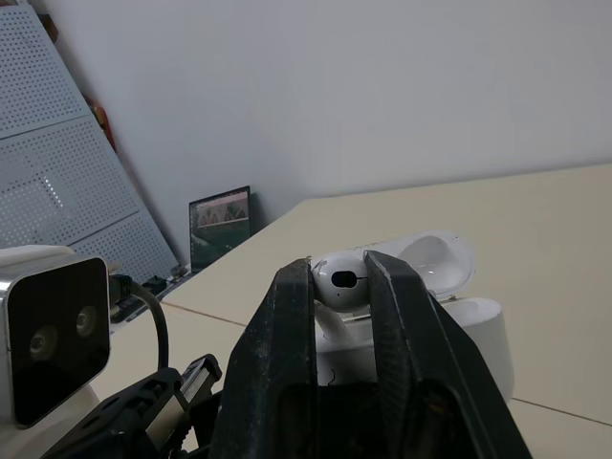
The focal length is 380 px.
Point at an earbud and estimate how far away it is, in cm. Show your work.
Location: (340, 274)
Edges: (338, 254), (342, 312)
Size in pixels = sqrt((342 - 338)^2 + (312 - 254)^2) = 58 px
Actual size: about 1.4 cm
Distance from the camera = focal length * actual size / size in pixels = 380 * 1.4 / 58 = 9.2 cm
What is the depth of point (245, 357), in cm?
6.5
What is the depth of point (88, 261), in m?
0.125
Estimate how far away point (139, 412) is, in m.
0.120
